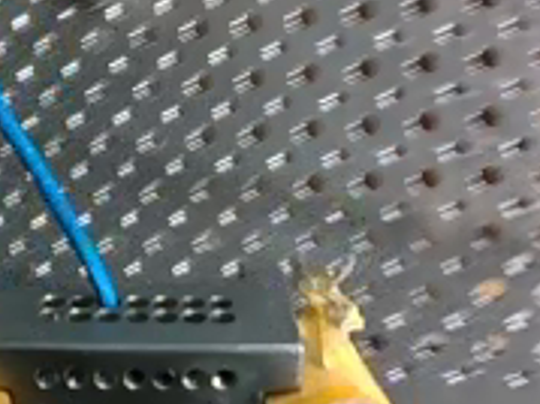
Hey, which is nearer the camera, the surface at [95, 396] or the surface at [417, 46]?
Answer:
surface at [95, 396]
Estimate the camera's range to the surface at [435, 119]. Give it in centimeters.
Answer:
33.8
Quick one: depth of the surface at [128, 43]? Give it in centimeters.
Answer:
35.6
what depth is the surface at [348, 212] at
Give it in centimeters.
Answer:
34.5
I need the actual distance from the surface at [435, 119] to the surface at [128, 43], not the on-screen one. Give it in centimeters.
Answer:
11.9
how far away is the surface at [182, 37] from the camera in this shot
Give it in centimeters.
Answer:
35.3
